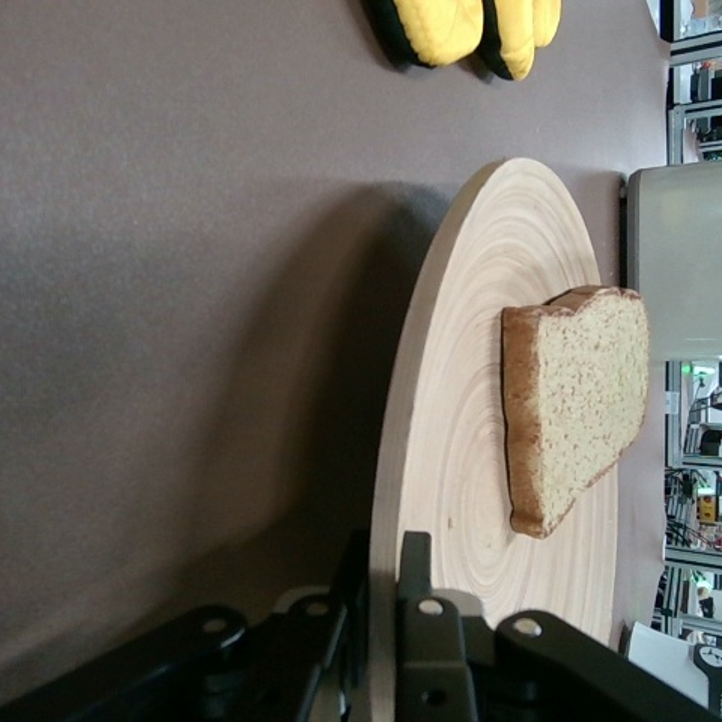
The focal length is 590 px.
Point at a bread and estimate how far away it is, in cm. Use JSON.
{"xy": [578, 349], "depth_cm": 27.8}
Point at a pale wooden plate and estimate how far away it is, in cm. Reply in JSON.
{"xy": [512, 244], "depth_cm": 24.1}
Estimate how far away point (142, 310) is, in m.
0.128
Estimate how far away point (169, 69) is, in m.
0.133
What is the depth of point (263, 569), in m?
0.164
